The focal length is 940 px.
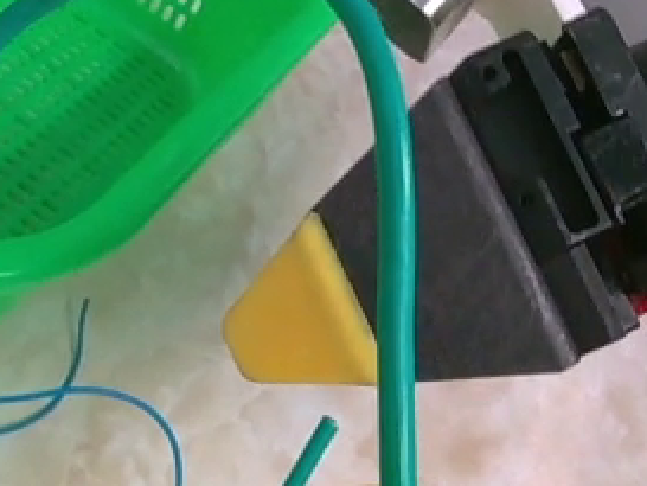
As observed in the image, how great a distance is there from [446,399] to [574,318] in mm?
244

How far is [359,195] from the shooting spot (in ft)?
0.562

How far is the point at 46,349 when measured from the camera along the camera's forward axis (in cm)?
35.5

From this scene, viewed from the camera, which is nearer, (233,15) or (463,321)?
(463,321)

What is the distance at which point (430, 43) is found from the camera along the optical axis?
227 mm

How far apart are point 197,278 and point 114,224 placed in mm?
123

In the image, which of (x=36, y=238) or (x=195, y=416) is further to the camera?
(x=195, y=416)

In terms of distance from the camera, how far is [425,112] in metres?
0.172

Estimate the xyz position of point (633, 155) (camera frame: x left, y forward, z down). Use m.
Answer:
(-0.060, 0.174, -0.017)

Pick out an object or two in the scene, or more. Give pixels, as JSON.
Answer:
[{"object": "dark green thin cable", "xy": [404, 382]}]

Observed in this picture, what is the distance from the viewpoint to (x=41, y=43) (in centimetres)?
43.5

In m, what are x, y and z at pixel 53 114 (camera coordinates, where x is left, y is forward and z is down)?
(0.117, 0.415, -0.056)

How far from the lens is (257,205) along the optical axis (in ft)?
1.430

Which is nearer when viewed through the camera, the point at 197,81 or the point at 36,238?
the point at 36,238

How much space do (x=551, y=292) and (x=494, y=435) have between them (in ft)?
0.818

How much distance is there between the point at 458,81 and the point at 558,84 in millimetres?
20

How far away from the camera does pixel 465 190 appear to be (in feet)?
0.561

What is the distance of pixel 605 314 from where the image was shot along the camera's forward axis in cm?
17.0
